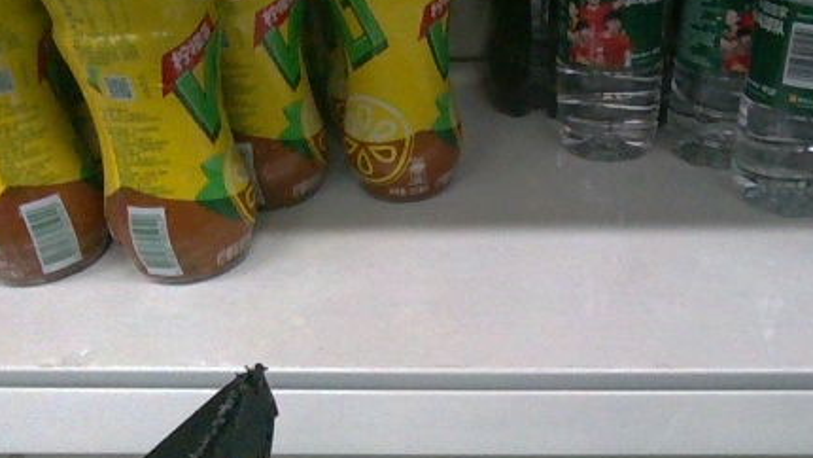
gripper approach offset of the yellow tea bottles at (155,82) (centimetres): 22
the yellow tea bottles at (155,82) lateral displacement from the fingertips (centimetres; count right as positive): -15
